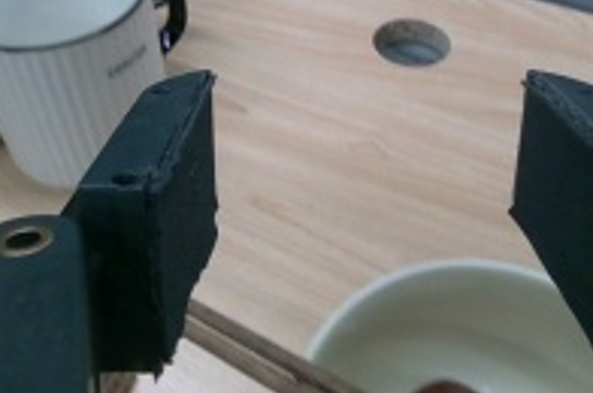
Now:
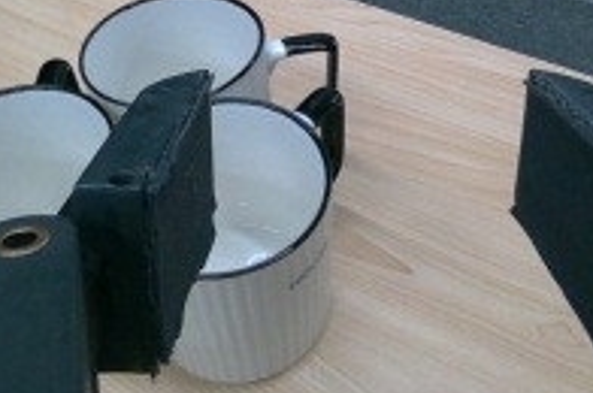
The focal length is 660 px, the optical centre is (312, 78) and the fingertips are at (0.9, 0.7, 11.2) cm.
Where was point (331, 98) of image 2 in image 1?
out of view
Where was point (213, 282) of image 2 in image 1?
[34, 54]
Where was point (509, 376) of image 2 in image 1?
[319, 179]
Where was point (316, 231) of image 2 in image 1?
[129, 23]
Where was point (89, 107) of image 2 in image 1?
out of view
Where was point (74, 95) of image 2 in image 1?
out of view
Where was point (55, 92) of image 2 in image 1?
out of view
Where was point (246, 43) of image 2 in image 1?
out of view
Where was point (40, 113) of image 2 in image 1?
out of view
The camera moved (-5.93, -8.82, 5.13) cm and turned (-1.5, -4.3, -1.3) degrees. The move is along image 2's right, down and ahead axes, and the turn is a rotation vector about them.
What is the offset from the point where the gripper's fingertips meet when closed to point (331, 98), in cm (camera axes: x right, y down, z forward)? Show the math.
In image 1: out of view, so can't triangulate
Estimated depth ≈ 30.5 cm
Right of the camera = (x − centre x) × depth ÷ focal length = (331 − 312) × 30.5 ÷ 660 = 0.9 cm
Down from the camera = (y − centre y) × depth ÷ focal length = (98 − 78) × 30.5 ÷ 660 = 0.9 cm
From the fingertips = (right, down, depth) − fingertips = (0.9, 0.9, 30.5) − (0.9, 0.7, 11.2) = (0.0, 0.2, 19.3) cm
Would closing now pinch that exact spot? no
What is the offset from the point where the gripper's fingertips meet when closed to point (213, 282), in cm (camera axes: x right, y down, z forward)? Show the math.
In image 1: (34, 54)
Lens distortion: small
With the camera's turn undone = (34, 54) rotated by (1.5, 4.3, 1.3) degrees = (91, 32)
Shift in y = 32 − 282 = -250 px
Pixels from centre = 32 − 78 = -46 px
Depth = (focal length × move down − pixels from centre × move ahead) ÷ shift = (660 × (-8.82) − (-46) × 5.13) ÷ (-250) = (-5821.2 − (-235.98)) ÷ (-250) = -5585.22 ÷ (-250) = 22.3 cm
Right of the camera = (x − centre x) × depth ÷ focal length = (213 − 312) × 22.3 ÷ 660 = -3.3 cm
Down from the camera = (y − centre y) × depth ÷ focal length = (282 − 78) × 22.3 ÷ 660 = 6.9 cm
From the fingertips = (right, down, depth) − fingertips = (-3.3, 6.9, 22.3) − (0.9, 0.7, 11.2) = (-4.2, 6.2, 11.1) cm
Would closing now pinch that exact spot? no
